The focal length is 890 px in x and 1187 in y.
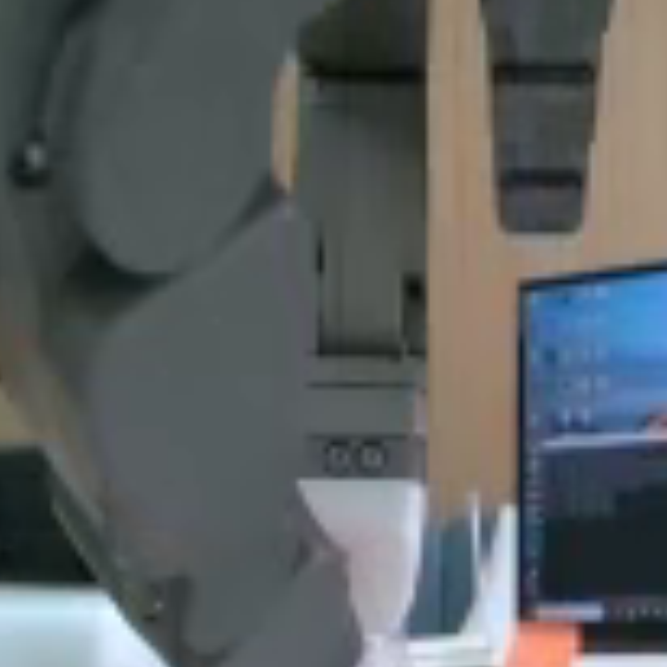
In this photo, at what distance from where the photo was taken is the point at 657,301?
0.978 metres

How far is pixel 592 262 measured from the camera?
2.666 meters

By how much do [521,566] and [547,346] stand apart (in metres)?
0.199

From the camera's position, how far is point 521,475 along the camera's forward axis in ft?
3.347

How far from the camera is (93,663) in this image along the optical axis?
100.3cm

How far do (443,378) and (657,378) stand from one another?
6.073 feet

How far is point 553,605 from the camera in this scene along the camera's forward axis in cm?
96.9

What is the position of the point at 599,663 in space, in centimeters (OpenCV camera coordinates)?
(37.1, 35.0, 118.6)

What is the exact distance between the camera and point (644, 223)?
261.8 centimetres

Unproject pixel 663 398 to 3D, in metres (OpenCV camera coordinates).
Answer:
(0.367, 0.052, 0.951)

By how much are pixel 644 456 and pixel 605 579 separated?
0.371 feet

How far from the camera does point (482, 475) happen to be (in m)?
2.735

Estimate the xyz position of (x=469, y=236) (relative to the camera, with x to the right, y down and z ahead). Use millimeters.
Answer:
(430, -230, 2820)

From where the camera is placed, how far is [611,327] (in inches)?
39.35

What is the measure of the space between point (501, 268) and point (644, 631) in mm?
1911

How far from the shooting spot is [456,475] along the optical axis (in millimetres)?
2765

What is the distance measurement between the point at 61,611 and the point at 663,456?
0.684 m
